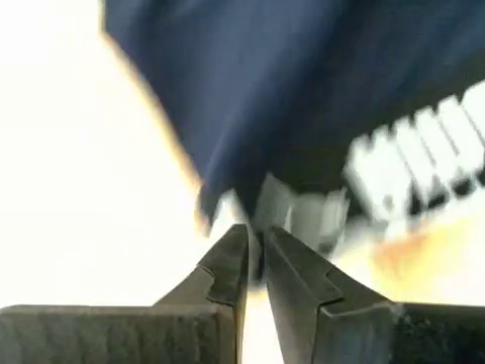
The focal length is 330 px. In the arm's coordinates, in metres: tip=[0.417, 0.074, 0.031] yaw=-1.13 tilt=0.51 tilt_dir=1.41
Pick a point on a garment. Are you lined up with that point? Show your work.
Garment: at (236, 74)
Where the gripper would land: (290, 221)
Gap right in the image ≈ -0.023 m
Gap up in the image ≈ 0.066 m
Image right, in the arm's axes = (cos(yaw), sin(yaw)) = (cos(-1.13), sin(-1.13)) = (0.427, -0.904)
Image up, in the arm's axes = (-sin(yaw), cos(yaw)) = (0.904, 0.427)
Move = gap right · image right + gap up · image up = -0.023 · (0.427, -0.904) + 0.066 · (0.904, 0.427) = (0.050, 0.049) m
Target = tip + move = (0.417, 0.074) + (0.050, 0.049) = (0.467, 0.123) m
Length of the move = √(0.050² + 0.049²) = 0.070 m
Lined up (within 0.02 m)? 0.070 ≥ 0.02, so no
